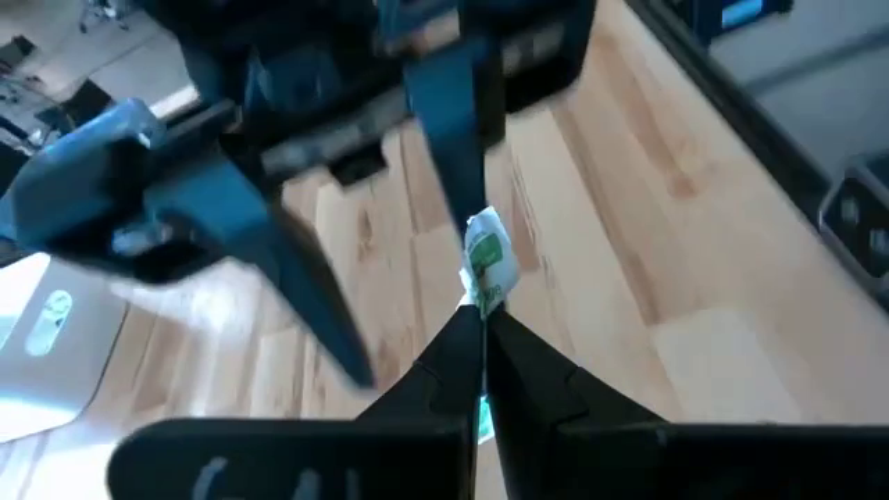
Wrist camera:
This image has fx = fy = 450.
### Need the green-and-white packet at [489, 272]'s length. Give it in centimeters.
2.4 centimeters.

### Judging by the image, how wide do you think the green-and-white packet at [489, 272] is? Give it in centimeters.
1.2 centimeters.

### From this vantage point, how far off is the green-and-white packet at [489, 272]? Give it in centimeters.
10.0 centimeters.

